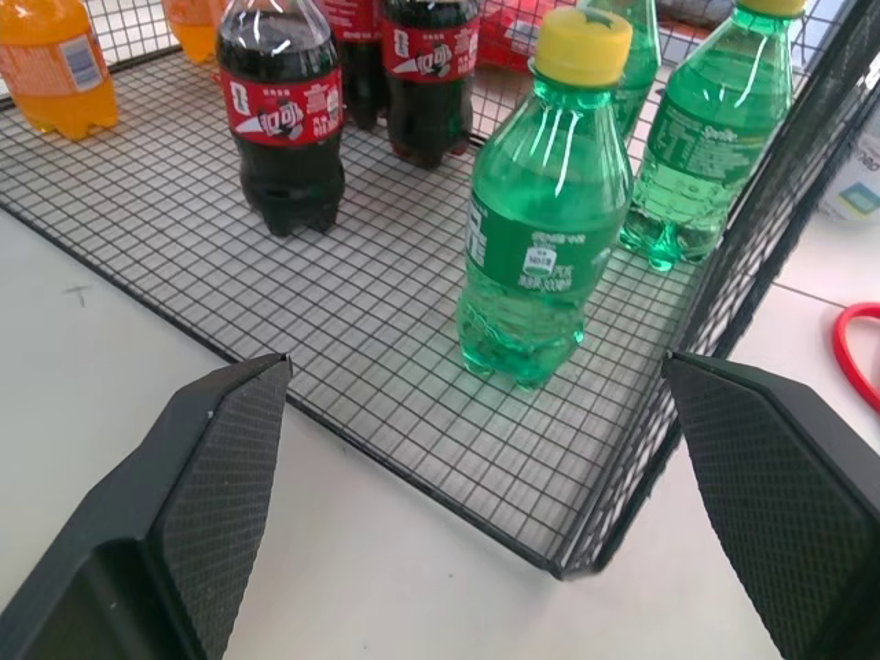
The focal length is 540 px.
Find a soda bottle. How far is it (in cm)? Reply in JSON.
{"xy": [429, 37], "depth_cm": 32.3}
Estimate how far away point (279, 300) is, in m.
0.299
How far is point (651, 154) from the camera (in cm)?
30.7
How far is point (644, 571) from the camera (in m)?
0.219
